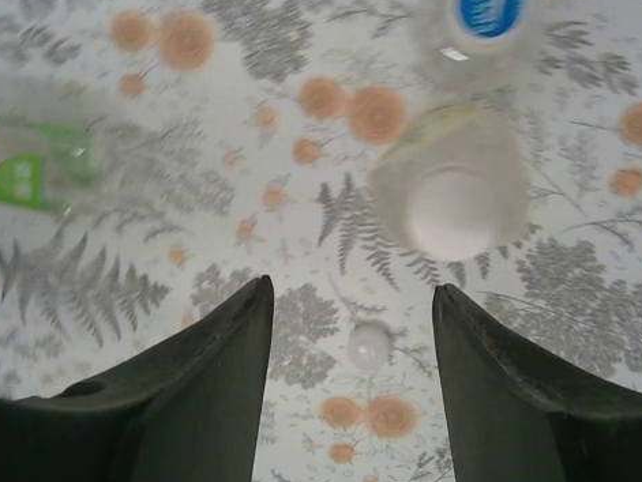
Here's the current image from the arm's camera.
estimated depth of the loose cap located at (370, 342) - 417 millimeters
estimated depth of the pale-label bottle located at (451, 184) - 160 millimeters
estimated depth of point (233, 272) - 426 millimeters
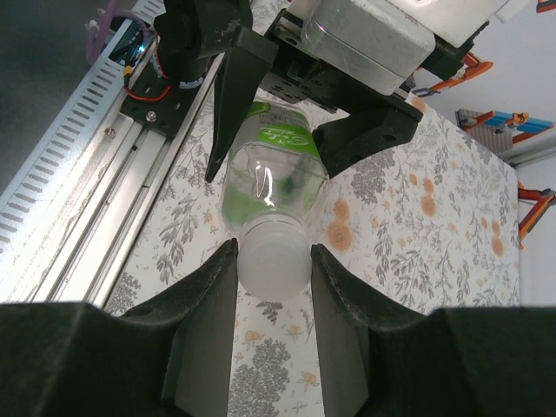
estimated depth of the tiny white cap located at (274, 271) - 140 millimeters
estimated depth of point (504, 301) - 658 millimeters
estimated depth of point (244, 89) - 180 millimeters
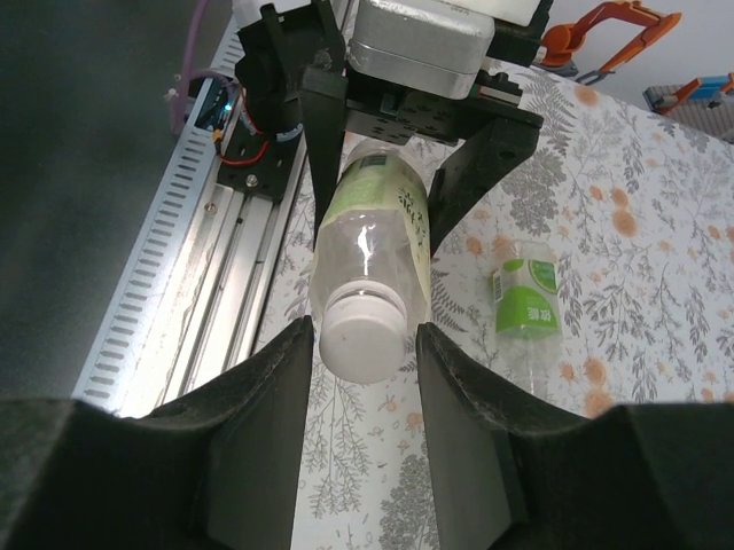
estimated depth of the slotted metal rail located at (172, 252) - 430 millimeters
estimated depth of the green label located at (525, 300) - 455 millimeters
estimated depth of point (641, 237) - 609 millimeters
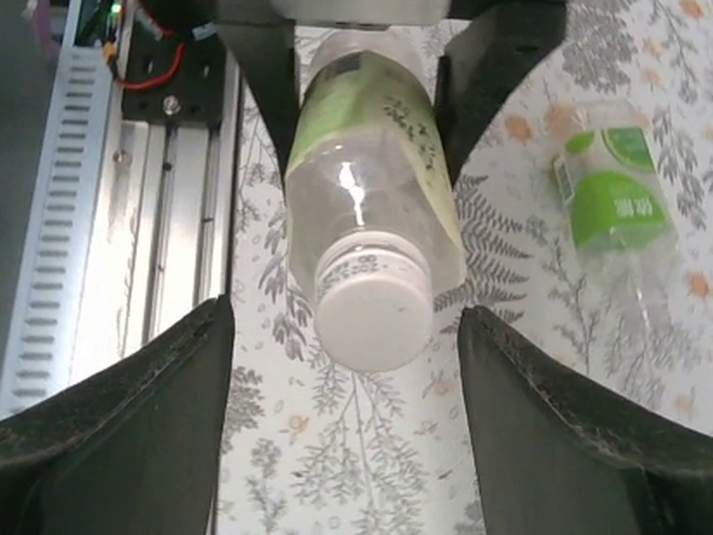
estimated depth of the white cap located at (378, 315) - 166 millimeters
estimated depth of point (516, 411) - 99 millimeters
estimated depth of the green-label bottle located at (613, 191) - 450 millimeters
